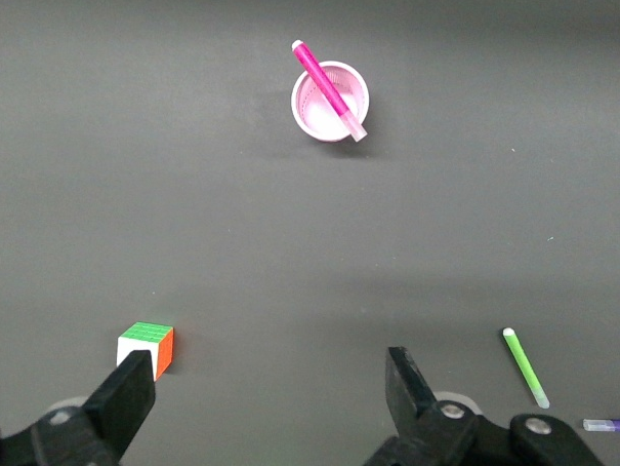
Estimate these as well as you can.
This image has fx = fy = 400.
1. Would you say the pink marker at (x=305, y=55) is less than 76 cm from the gripper's fingertips? Write 1 for yes and 0 for no.
1
2. How far is the pink cup from the fingertips, broken down into sideways, up-down and forward-back, in centimeters?
3.6 cm to the right, 17.9 cm up and 40.2 cm forward, gripper frame.
